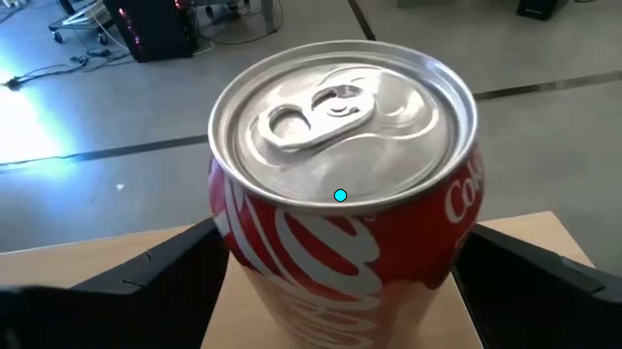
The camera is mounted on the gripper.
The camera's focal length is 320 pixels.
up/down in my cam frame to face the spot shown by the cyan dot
up
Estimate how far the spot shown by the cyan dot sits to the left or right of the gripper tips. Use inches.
left: 0.2
